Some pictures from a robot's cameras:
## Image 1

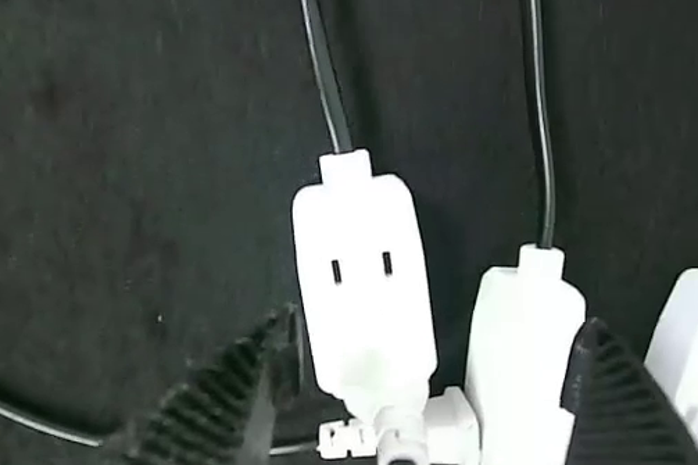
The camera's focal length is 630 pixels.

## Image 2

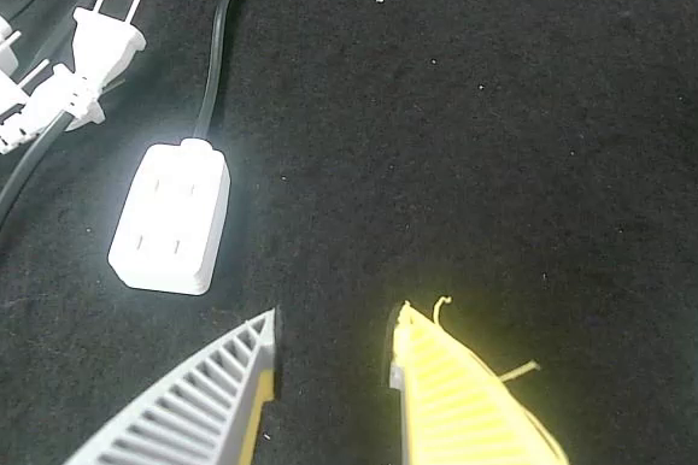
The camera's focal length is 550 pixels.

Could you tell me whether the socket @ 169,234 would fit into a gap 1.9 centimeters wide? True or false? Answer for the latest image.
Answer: False
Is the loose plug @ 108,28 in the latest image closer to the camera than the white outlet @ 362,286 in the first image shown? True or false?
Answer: False
